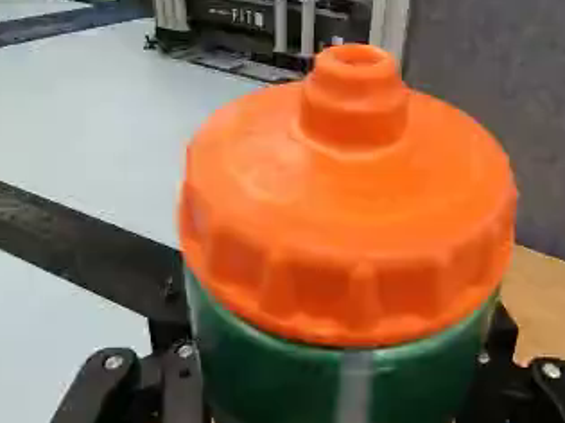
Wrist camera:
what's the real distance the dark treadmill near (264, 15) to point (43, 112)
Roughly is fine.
It comes to 55 in.
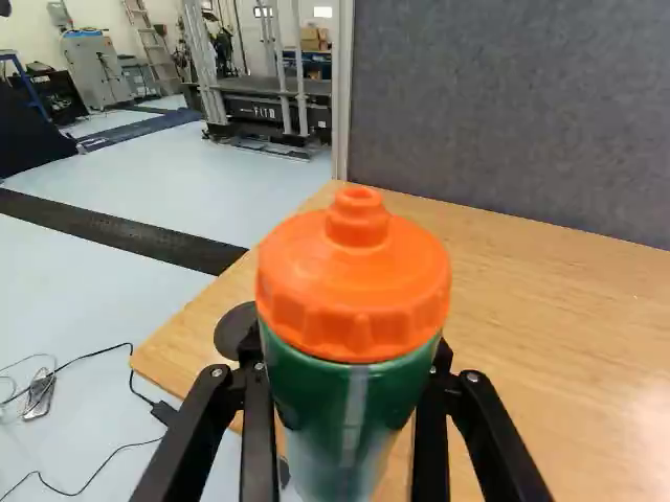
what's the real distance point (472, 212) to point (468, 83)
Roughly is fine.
It comes to 11 in.
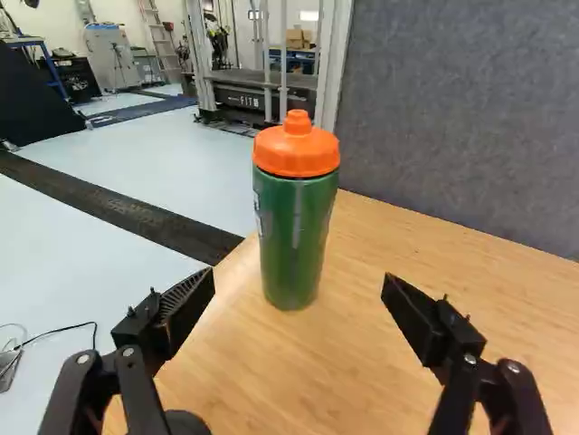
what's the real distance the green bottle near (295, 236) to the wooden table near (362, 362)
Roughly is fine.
It comes to 7 in.
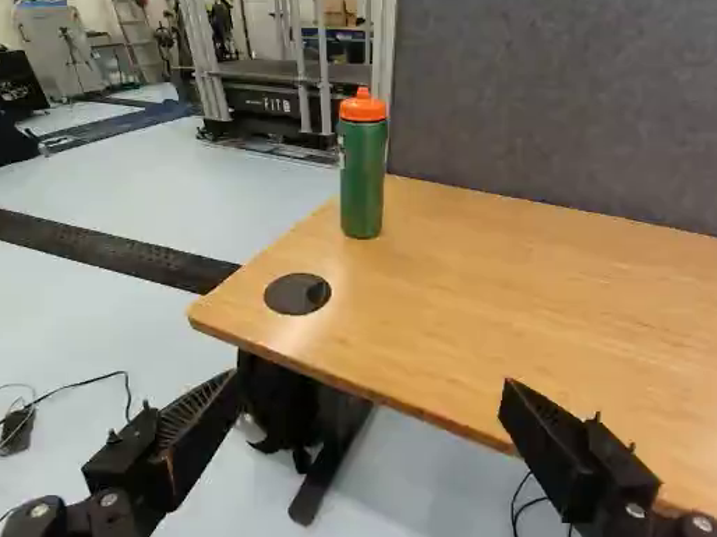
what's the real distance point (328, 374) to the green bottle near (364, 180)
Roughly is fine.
It comes to 12 in.
